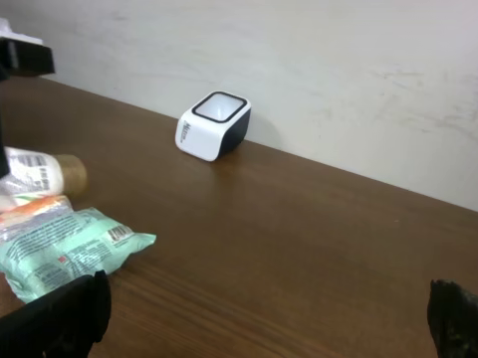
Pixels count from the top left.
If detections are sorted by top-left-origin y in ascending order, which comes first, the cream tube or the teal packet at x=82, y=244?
The cream tube
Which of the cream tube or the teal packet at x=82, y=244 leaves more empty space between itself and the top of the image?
The teal packet
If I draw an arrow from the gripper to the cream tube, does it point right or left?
Left
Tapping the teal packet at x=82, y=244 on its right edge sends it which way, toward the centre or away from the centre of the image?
Away from the centre
